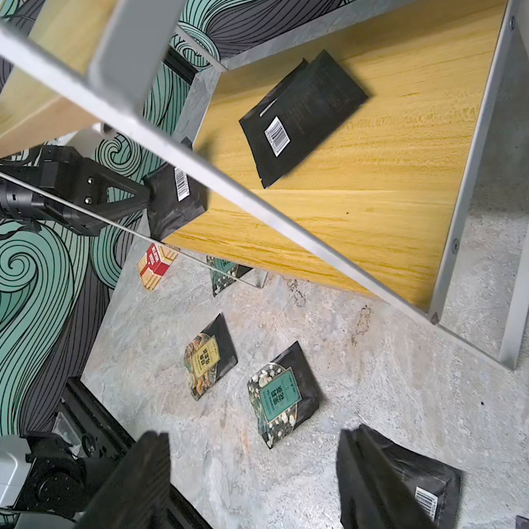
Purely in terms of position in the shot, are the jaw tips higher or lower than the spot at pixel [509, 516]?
In the shot, the jaw tips appear higher than the spot at pixel [509, 516].
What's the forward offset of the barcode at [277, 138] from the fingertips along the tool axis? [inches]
Looks like 8.9 inches.
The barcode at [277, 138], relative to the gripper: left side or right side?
I'm going with right.
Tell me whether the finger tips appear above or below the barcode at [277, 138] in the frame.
The finger tips appear below the barcode at [277, 138] in the frame.
